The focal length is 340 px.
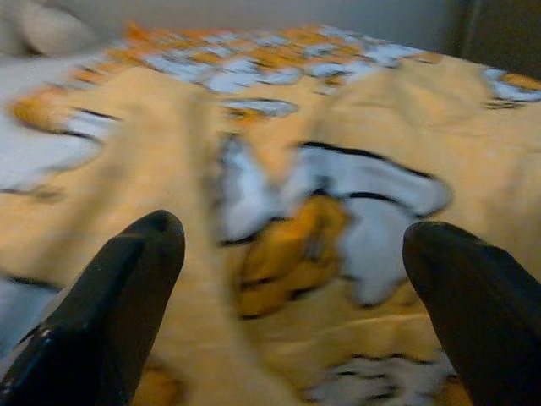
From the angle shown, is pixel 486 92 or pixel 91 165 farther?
pixel 486 92

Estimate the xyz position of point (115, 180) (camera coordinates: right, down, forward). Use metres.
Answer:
(-0.136, -0.018, 0.300)

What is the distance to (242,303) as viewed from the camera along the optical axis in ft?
0.940

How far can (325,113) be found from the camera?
0.334 meters

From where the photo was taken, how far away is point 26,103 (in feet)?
1.741

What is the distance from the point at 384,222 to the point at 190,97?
0.766 feet

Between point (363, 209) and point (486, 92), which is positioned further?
point (486, 92)

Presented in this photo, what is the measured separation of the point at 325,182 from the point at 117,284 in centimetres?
25.4

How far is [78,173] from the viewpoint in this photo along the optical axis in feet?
1.038

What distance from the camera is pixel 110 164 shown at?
311 millimetres

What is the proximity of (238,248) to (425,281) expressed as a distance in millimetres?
198

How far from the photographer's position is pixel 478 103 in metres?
0.439

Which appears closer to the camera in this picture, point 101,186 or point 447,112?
point 101,186

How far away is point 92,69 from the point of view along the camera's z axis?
2.566ft

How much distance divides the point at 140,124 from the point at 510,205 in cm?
36.1

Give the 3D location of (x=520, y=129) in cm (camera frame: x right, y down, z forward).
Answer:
(28.1, -8.0, 38.4)

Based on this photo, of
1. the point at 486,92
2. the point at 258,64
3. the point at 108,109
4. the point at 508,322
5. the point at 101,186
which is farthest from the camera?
the point at 258,64

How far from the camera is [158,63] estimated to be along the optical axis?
2.641 ft

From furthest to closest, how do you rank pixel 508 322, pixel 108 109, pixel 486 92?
pixel 486 92 > pixel 108 109 > pixel 508 322

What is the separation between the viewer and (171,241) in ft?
0.310

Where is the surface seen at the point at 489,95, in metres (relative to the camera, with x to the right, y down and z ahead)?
(0.299, -0.145, 0.466)

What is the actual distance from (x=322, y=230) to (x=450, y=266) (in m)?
0.213

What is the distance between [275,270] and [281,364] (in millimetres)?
98
